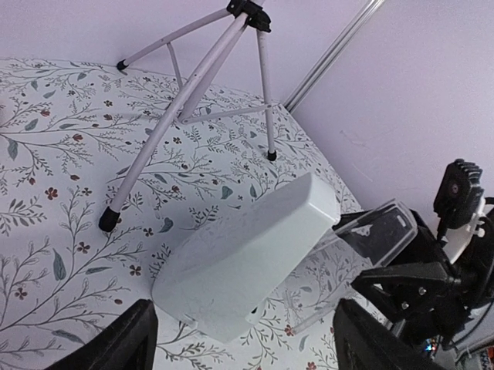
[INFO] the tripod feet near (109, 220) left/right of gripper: left
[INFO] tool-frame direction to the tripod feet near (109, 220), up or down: down
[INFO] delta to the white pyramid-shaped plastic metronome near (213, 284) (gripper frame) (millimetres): 27 left; 79 down; 87 forward
